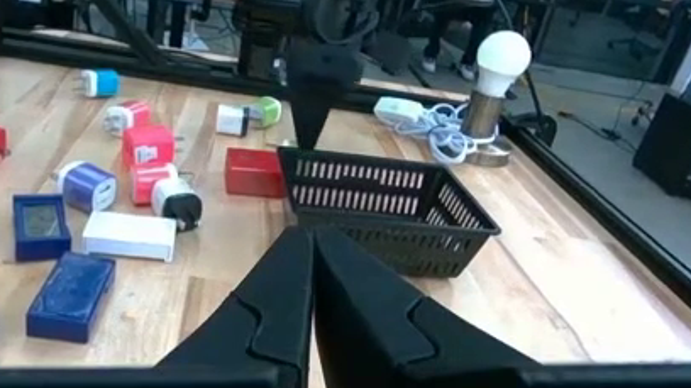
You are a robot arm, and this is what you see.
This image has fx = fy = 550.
[INFO] the white box at (x=121, y=234) left or right of hand: left
[INFO] the blue block at (x=63, y=307) offset left or right of the fingertips (mm): left by 127
[INFO] camera depth of the blue block at (x=63, y=307) (mm): 306
[INFO] Image vertical correction to aim the fingers at the blue block at (x=63, y=307): down
[INFO] forward gap from the fingertips along the approach axis to the white box at (x=121, y=234) (mm): 244
